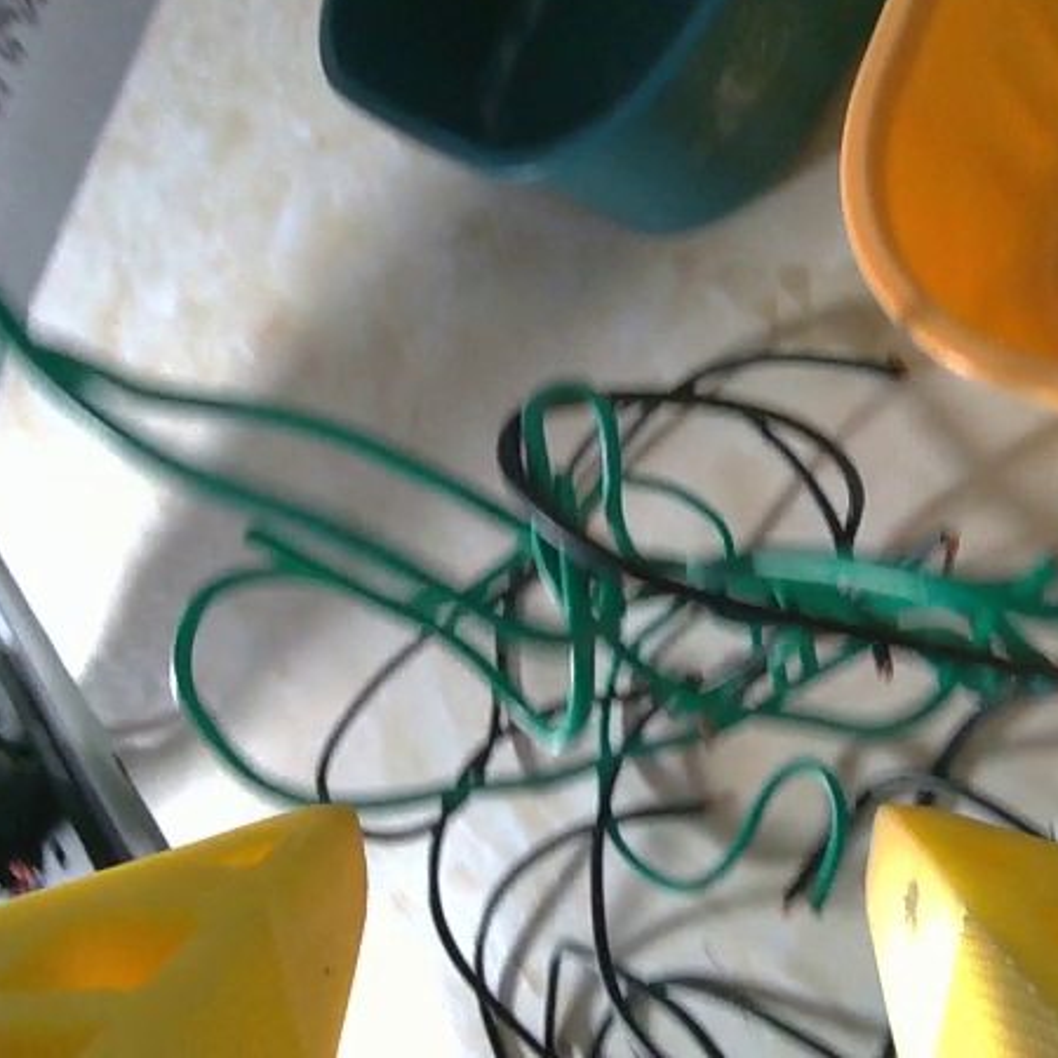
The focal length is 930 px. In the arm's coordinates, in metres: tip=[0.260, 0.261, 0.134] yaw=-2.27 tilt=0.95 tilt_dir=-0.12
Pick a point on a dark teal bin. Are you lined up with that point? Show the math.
Dark teal bin: pixel (671, 88)
Spot straight below the gripper: (980, 817)
Error right in the picture ≈ -0.026 m
Error up in the picture ≈ 0.146 m
Picture right, in the arm's axes = (cos(yaw), sin(yaw)) = (cos(-2.27), sin(-2.27)) = (-0.644, -0.765)
Picture up, in the arm's axes = (-sin(yaw), cos(yaw)) = (0.765, -0.644)
Move = error right × picture right + error up × picture up = -0.026 × (-0.644, -0.765) + 0.146 × (0.765, -0.644) = (0.128, -0.074) m
Goal = tip + move = (0.260, 0.261) + (0.128, -0.074) = (0.388, 0.187) m
Distance to move = √(0.128² + (-0.074)²) = 0.148 m
Lined up (within 0.02 m)? 0.148 ≥ 0.02, so no
